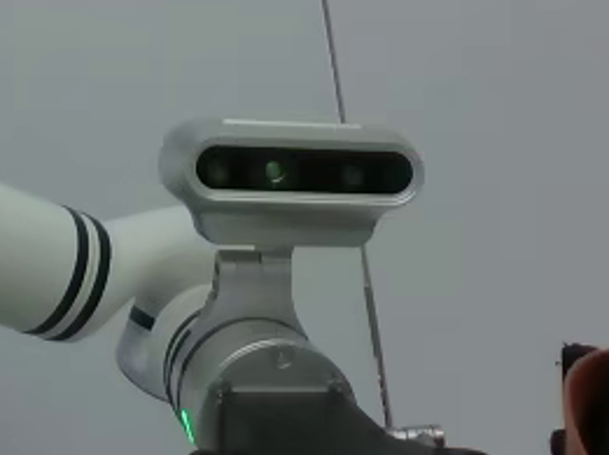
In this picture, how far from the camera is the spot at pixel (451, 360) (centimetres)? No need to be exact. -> 90 centimetres
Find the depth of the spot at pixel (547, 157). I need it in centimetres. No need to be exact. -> 90 centimetres
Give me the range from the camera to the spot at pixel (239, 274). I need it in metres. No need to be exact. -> 0.56 metres
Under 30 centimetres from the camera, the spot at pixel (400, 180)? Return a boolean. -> False
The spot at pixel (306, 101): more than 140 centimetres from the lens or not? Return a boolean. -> False
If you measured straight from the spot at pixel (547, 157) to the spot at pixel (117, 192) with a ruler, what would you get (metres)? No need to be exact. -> 0.27 metres
